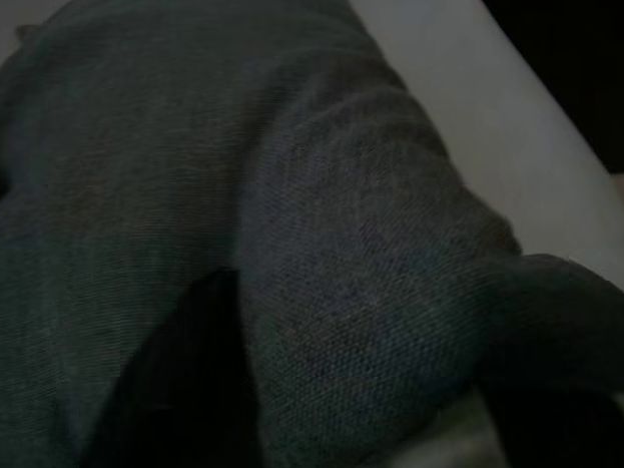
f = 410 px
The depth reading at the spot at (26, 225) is 11.5 cm.
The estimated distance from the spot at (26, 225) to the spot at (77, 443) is 6.2 cm.
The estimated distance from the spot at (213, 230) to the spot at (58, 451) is 6.1 cm.
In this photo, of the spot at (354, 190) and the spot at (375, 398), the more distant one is the spot at (354, 190).
